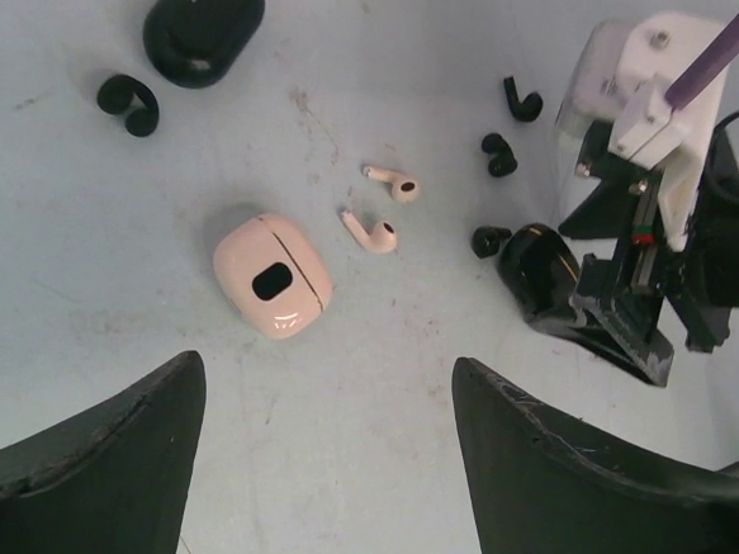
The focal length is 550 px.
Q: Length of the straight line joining the closed cream charging case at column 273, row 274 and the curved black earbud at column 118, row 91?
A: They're about 9.9 cm apart.
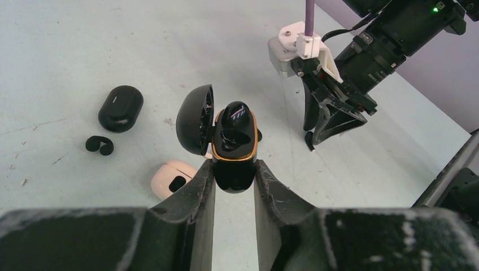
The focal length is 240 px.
Q: Length of the straight line joining the glossy black earbud at column 235, row 114 and the cream case at column 172, row 179?
A: They're about 14.0 cm apart.
